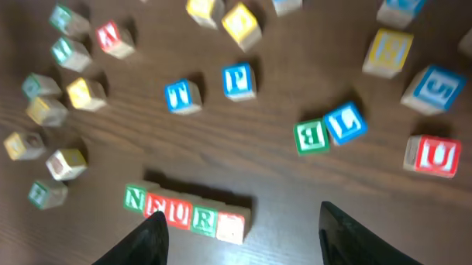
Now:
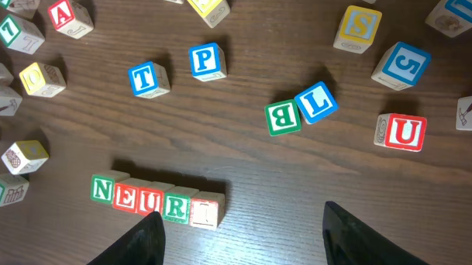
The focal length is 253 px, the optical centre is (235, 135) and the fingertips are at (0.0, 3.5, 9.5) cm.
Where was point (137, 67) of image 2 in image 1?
[173, 85]
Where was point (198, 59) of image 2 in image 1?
[230, 79]
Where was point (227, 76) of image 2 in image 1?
[257, 95]
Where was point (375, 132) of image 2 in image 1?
[405, 155]
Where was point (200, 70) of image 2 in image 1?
[232, 89]
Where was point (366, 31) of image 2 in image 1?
[396, 56]
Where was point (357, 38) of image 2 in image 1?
[387, 63]
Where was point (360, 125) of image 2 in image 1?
[389, 148]
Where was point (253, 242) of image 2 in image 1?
[277, 259]
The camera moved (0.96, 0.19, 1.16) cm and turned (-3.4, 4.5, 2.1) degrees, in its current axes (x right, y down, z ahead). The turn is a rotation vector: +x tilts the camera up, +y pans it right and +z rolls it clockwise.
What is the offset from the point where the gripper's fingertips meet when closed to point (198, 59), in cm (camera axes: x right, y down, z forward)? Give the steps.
In image 1: (230, 79)
Lens distortion: small, but there's too little parallax to triangulate reliably
Depth ≈ 25.4 cm
Right of the camera = (x - centre x) * depth / focal length = (198 - 235) * 25.4 / 253 = -3.7 cm
Down from the camera = (y - centre y) * depth / focal length = (59 - 135) * 25.4 / 253 = -7.6 cm
Offset = (right, down, depth) - fingertips = (-3.7, -7.6, 25.4) - (0.0, 3.5, 9.5) = (-3.7, -11.1, 15.9) cm
Between the fingers? no
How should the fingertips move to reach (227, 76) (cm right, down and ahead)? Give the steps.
In image 1: (257, 95)
Lens distortion: small
Without the rotation = (257, 95) rotated by (3.4, -4.5, -2.1) degrees = (235, 79)
Parallax in x = 235 - 227 = 8 px, too small to triangulate
Depth ≈ 27.9 cm
Right of the camera = (x - centre x) * depth / focal length = (227 - 235) * 27.9 / 253 = -0.9 cm
Down from the camera = (y - centre y) * depth / focal length = (76 - 135) * 27.9 / 253 = -6.5 cm
Offset = (right, down, depth) - fingertips = (-0.9, -6.5, 27.9) - (0.0, 3.5, 9.5) = (-0.9, -10.0, 18.4) cm
Between the fingers? no
